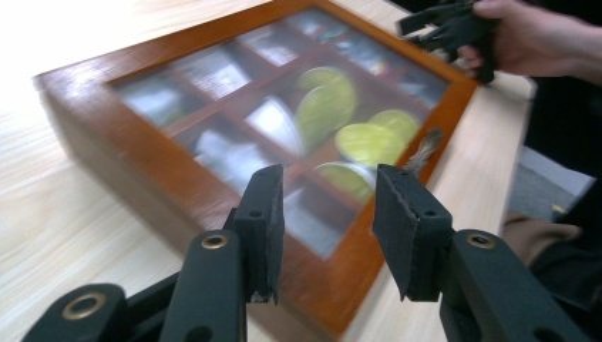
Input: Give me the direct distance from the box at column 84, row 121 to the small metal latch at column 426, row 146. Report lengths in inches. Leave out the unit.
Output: 7.8
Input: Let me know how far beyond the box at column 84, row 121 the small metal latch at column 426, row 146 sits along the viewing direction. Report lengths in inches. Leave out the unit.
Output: 2.1
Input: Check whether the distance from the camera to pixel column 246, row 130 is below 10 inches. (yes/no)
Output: Yes.
